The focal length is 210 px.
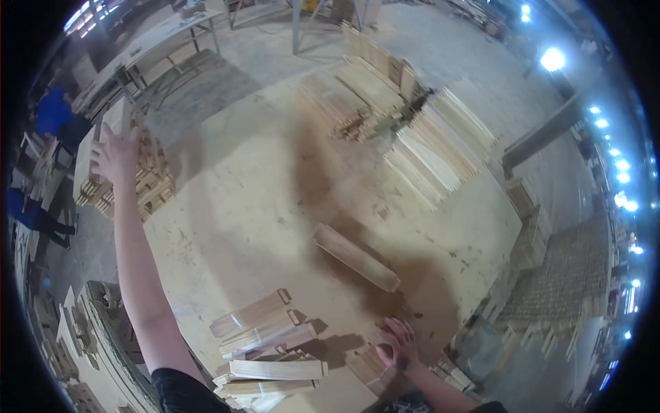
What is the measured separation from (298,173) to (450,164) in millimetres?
459

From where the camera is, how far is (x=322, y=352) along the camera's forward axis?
475 millimetres

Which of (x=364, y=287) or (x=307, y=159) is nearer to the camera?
(x=364, y=287)

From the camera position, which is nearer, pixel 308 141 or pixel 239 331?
pixel 239 331

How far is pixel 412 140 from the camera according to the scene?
567 mm

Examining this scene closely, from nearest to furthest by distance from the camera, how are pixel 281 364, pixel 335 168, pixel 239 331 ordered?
1. pixel 281 364
2. pixel 239 331
3. pixel 335 168

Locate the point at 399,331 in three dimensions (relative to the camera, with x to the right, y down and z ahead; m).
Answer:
(0.181, 0.308, 0.455)

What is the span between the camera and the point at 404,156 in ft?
2.103

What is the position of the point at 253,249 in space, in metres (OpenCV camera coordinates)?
(-0.199, 0.101, 0.531)

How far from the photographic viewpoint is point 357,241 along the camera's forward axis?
0.573 metres

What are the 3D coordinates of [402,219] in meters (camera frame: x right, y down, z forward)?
(0.220, 0.027, 0.611)

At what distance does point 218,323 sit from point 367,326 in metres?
0.399

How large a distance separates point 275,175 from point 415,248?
46.6cm

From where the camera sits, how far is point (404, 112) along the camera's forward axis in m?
0.673

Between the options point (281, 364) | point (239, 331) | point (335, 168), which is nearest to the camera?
point (281, 364)

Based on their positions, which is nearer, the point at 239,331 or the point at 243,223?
the point at 239,331

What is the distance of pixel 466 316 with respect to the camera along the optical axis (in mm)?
523

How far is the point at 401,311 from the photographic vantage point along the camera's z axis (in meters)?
0.513

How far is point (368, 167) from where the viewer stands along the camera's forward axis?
0.642 m

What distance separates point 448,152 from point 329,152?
14.39 inches

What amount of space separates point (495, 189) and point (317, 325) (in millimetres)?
849

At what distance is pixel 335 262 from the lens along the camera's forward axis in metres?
0.554

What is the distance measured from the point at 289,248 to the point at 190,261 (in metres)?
0.296
